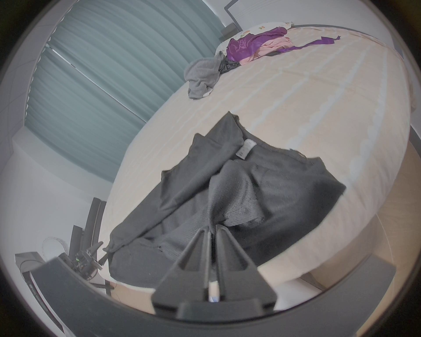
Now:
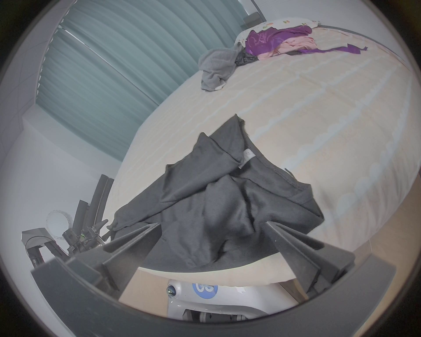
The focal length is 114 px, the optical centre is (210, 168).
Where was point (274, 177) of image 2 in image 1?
[281, 158]
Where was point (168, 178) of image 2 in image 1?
[165, 184]
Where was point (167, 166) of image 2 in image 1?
[163, 172]
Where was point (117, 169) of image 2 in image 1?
[109, 190]
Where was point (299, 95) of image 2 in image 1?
[285, 86]
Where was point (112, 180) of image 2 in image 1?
[104, 202]
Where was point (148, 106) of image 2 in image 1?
[136, 124]
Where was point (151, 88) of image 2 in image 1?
[138, 105]
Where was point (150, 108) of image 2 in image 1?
[138, 126]
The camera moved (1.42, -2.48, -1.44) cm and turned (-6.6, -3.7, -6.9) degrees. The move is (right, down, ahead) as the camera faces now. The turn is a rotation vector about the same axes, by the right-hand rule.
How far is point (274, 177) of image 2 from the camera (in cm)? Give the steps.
Same point in image 1: (281, 158)
Lens distortion: too large to triangulate
Depth ≈ 12.5 cm
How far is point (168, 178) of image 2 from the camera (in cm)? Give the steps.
Same point in image 1: (165, 184)
Lens distortion: small
Corrected for the turn = (165, 184) rotated by (6.6, 3.7, 6.9) degrees = (173, 166)
Parallax in y = 166 - 178 = -12 px
Pixels from centre = 166 - 168 = -2 px
Depth = (focal length · move down - pixels from centre · move ahead) / parallax = (114 · (-2.48) - (-2) · (-1.44)) / (-12) = (-282.72 - 2.88) / (-12) = -285.6 / (-12) = 23.8 cm
